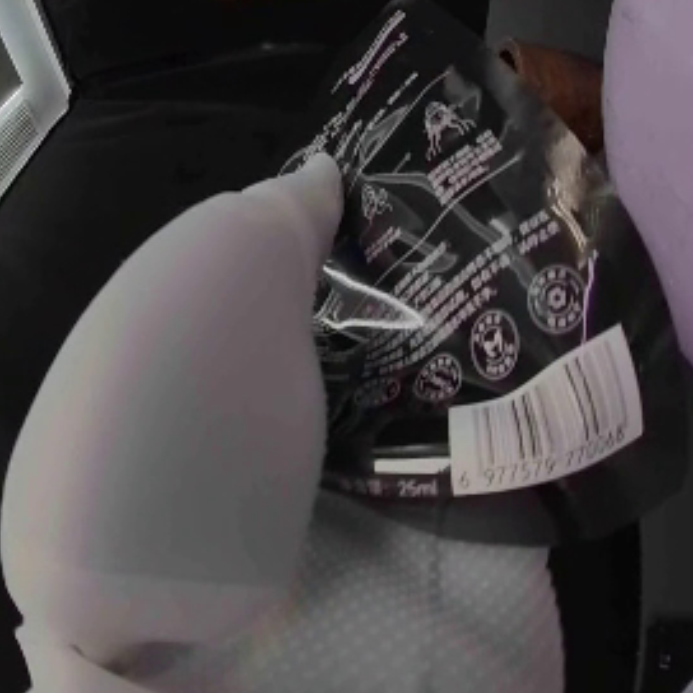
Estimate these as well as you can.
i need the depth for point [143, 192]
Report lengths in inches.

about 33.0 in

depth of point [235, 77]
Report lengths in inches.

about 41.5 in

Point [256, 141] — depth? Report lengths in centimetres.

about 91.1 cm

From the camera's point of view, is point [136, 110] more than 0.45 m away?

yes

